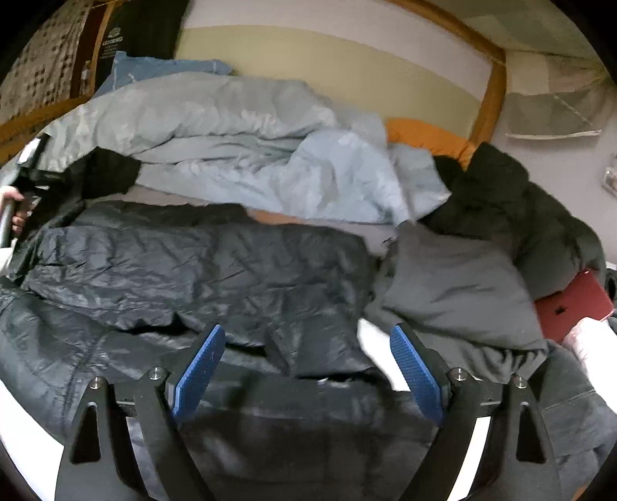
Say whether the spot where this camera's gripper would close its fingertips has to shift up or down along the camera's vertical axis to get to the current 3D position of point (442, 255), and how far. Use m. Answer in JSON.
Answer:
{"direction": "up", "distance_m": 0.044}

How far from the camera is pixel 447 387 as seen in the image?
0.207ft

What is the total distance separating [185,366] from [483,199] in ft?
1.975

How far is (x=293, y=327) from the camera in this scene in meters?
0.233

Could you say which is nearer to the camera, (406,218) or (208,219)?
(208,219)

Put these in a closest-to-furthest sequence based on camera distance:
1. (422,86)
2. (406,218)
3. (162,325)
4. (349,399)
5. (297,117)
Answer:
1. (349,399)
2. (162,325)
3. (406,218)
4. (297,117)
5. (422,86)

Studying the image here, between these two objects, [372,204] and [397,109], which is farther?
[397,109]

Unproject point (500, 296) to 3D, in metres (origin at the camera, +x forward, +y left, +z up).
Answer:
(0.234, -0.254, -0.047)

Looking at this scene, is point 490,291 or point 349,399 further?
point 490,291

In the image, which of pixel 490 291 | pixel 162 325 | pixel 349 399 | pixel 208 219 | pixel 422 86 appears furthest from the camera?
pixel 422 86

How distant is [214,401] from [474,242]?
0.404 m

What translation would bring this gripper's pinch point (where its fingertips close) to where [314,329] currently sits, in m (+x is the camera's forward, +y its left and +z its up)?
(0.087, -0.005, -0.027)

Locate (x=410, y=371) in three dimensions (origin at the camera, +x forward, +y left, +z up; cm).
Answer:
(8.6, -4.4, -4.7)

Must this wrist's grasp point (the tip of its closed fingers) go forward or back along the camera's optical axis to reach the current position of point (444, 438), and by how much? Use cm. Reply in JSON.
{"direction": "back", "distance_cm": 8.6}

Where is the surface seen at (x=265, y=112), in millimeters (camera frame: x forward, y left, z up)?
(573, 119, 422)

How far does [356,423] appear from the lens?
0.430 ft

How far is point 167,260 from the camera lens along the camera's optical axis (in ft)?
0.855

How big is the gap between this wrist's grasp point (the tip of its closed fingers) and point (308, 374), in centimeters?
8.8

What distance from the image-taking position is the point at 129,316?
0.626 feet

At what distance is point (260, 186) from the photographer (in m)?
0.452

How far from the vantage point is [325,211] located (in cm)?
49.5

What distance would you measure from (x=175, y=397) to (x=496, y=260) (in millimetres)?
402

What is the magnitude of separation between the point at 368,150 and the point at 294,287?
40.7 cm

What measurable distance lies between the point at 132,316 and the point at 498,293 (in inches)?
17.23

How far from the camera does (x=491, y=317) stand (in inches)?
8.57

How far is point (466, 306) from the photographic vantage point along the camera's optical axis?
9.26 inches

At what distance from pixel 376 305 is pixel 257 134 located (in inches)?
21.61
